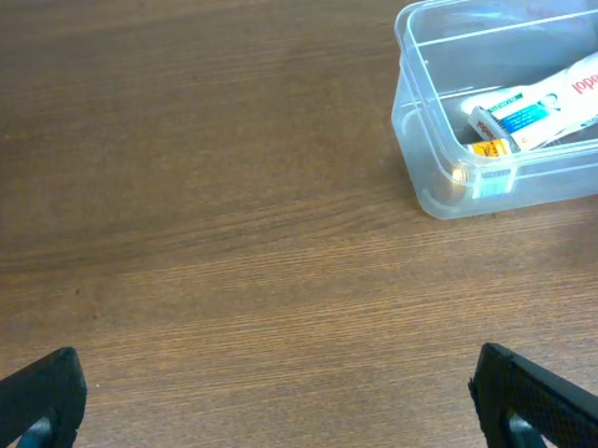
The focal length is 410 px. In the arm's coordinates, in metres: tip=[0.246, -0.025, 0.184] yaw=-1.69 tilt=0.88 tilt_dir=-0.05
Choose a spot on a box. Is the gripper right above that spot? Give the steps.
Box: pixel (482, 45)
Spot straight below the gripper: (304, 393)
Error right in the picture ≈ 0.142 m
Error up in the picture ≈ 0.247 m
Picture right, in the arm's axes = (cos(yaw), sin(yaw)) = (cos(-1.69), sin(-1.69)) = (-0.119, -0.993)
Picture up, in the arm's axes = (-sin(yaw), cos(yaw)) = (0.993, -0.119)
Move = error right × picture right + error up × picture up = 0.142 × (-0.119, -0.993) + 0.247 × (0.993, -0.119) = (0.228, -0.170) m
Target = tip + move = (0.246, -0.025) + (0.228, -0.170) = (0.474, -0.195) m
Distance to move = √(0.228² + (-0.170)²) = 0.284 m
Lined up (within 0.02 m)? 0.284 ≥ 0.02, so no
